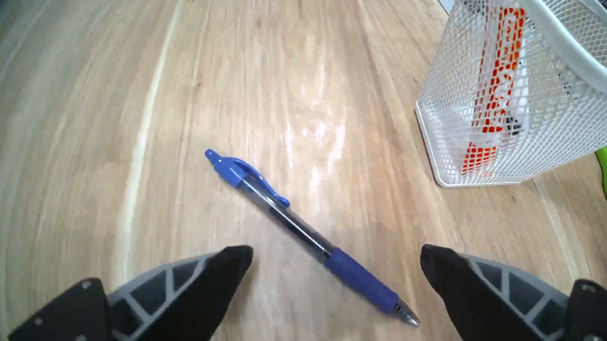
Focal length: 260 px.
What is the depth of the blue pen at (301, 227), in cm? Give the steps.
Real size ~ 14.2 cm
Edges: (210, 149), (416, 326)
Size in pixels = sqrt((416 - 210)**2 + (326 - 149)**2) = 272 px
Depth = focal length * real size / size in pixels = 260 * 14.2 / 272 = 13.6 cm
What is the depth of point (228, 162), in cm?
13.8
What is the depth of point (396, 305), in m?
0.121
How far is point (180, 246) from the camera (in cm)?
12.5
